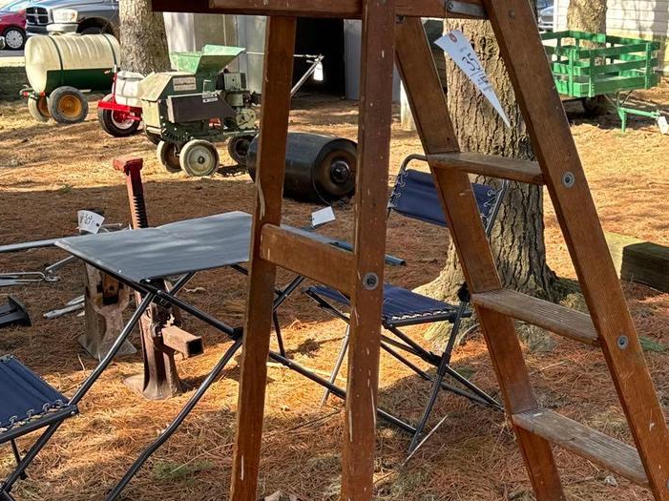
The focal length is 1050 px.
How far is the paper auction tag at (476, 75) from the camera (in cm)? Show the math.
Edges: (437, 39), (511, 124)
True size ≈ 25.6 cm
Apparent size = sqrt((511 - 437)^2 + (124 - 39)^2) = 113 px
Depth = focal length * true size / apparent size = 1050 * 25.6 / 113 = 237.9 cm
